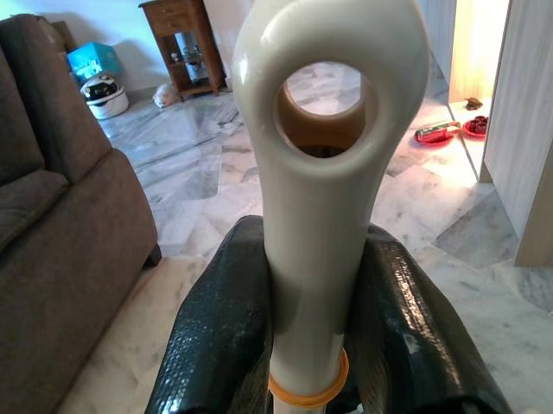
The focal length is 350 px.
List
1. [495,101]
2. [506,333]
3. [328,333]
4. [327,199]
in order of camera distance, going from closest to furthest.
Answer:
[327,199], [328,333], [506,333], [495,101]

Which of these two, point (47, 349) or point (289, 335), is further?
point (47, 349)

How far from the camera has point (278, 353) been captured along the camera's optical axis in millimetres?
89

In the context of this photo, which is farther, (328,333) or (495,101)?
(495,101)

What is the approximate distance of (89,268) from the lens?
36.79 inches

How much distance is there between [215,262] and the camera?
7.9 cm

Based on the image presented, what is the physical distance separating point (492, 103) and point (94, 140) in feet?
3.92

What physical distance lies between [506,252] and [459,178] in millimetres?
375

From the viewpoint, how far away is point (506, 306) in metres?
0.87

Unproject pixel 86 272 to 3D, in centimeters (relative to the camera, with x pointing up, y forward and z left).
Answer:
(-17.9, 92.6, 50.9)

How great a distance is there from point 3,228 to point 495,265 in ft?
4.02

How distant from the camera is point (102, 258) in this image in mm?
976

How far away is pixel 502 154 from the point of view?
1021 mm

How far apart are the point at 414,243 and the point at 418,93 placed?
109.7cm

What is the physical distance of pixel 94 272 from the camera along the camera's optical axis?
95.1 centimetres

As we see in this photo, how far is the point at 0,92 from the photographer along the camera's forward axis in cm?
77.6

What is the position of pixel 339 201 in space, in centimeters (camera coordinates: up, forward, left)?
(0.1, 6.0, -1.0)

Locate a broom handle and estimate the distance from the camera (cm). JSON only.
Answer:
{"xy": [319, 197], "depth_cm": 6.0}
